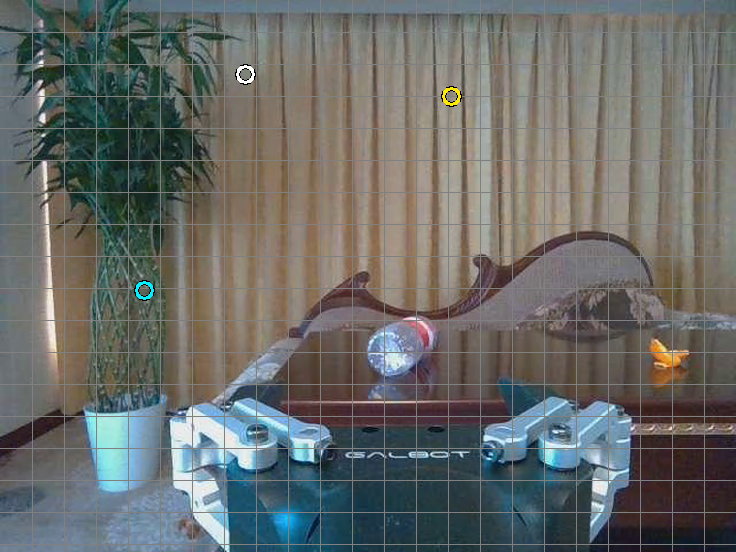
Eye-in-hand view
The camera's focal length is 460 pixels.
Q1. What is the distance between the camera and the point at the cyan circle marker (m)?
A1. The depth is 2.02 meters.

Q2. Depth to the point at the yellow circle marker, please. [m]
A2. I'd estimate 2.56 meters.

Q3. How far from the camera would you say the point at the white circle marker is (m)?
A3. Close to 2.55 meters.

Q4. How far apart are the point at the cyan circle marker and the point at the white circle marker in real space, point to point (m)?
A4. Roughly 1.36 meters.

